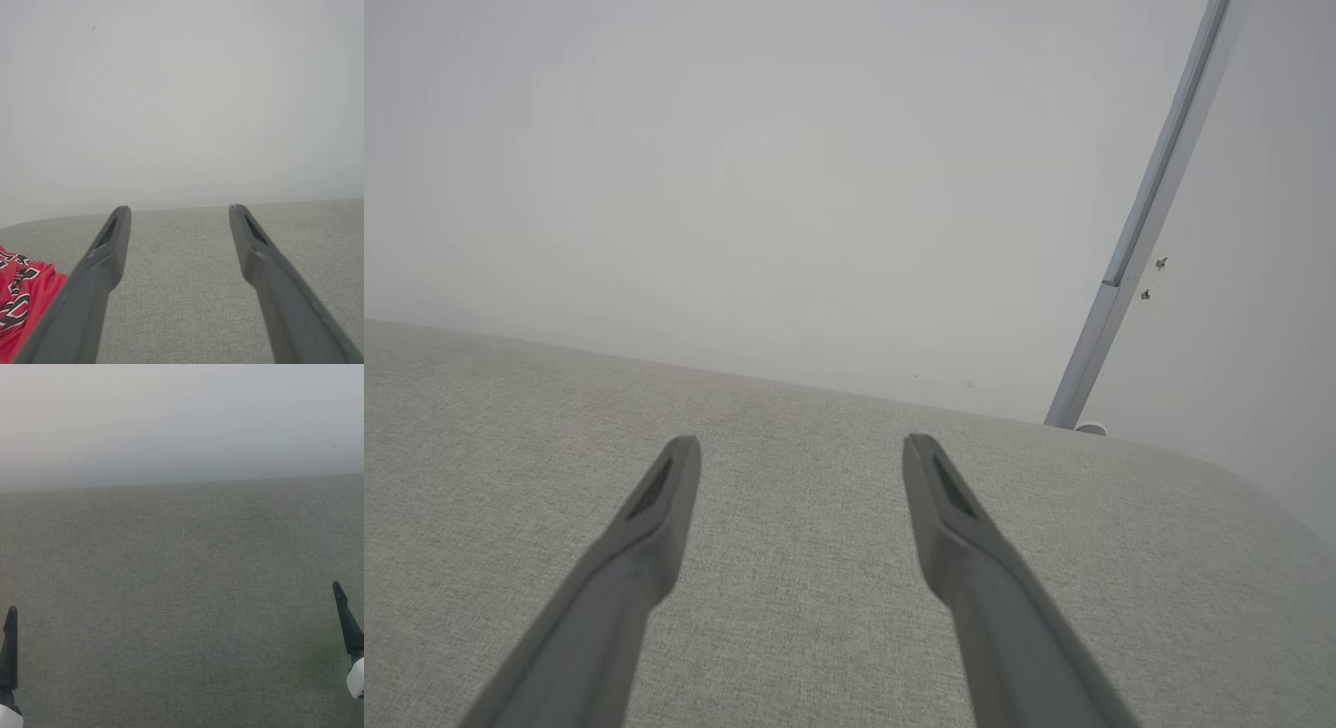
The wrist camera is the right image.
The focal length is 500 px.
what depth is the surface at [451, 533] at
About 0.23 m

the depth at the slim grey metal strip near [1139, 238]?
About 0.59 m

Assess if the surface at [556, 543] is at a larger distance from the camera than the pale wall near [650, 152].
No

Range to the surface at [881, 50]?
About 0.47 m

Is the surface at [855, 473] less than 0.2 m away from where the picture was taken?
No

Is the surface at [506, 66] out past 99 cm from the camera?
No

